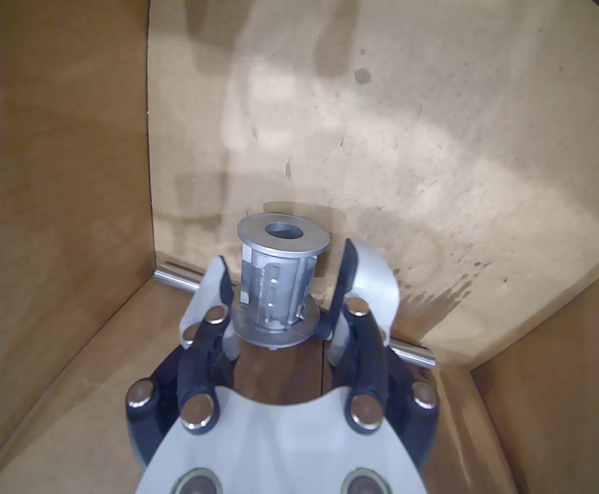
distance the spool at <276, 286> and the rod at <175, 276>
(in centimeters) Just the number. 9.7
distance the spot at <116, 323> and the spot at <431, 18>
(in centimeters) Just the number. 22.4
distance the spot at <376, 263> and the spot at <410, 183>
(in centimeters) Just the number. 4.9
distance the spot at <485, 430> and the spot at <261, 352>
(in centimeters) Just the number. 17.9
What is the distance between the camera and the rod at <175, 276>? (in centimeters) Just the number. 16.7
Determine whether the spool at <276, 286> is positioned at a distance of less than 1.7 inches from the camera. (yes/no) no
